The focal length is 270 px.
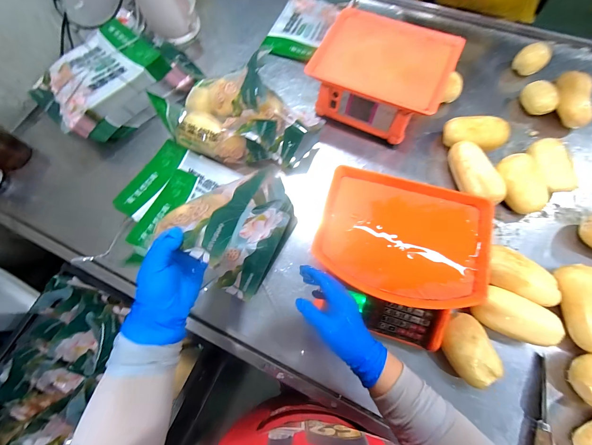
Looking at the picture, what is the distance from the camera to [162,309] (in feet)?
1.046

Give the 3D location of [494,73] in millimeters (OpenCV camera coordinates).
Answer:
(573, -430, 770)

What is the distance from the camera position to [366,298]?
1.604ft

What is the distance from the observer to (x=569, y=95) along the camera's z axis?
0.637 m

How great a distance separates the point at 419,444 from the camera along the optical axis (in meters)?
0.310

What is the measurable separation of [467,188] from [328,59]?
0.431m

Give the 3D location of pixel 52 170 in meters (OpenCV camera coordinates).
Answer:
(-0.645, -0.137, 0.709)

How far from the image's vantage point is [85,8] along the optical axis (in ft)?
2.533

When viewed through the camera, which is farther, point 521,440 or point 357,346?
point 521,440

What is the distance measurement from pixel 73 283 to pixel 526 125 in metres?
1.140

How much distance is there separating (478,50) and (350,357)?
96.6 cm

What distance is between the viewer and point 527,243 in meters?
0.574

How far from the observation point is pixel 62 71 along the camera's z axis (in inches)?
26.29

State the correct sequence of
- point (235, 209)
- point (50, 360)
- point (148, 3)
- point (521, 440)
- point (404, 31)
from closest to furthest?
point (235, 209) → point (521, 440) → point (50, 360) → point (404, 31) → point (148, 3)

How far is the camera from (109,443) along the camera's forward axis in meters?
0.279

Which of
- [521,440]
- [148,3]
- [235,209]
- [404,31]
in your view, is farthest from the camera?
[148,3]

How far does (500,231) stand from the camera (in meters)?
0.585

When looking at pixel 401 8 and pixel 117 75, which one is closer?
pixel 117 75

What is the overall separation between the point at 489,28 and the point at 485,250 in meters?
0.779

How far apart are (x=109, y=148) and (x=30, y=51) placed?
1.229 ft

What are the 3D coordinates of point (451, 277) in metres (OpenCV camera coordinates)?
(0.261, 0.092, 0.447)

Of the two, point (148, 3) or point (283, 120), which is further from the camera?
point (148, 3)

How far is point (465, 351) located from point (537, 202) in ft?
1.195
